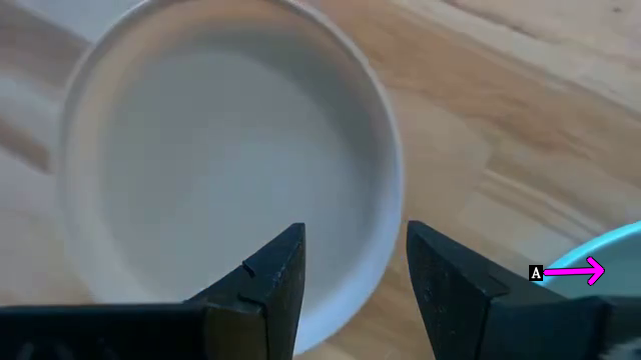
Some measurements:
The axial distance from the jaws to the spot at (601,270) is 2.0 centimetres.
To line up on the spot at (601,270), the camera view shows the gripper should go down.
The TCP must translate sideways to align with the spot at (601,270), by 10.8 centimetres right.
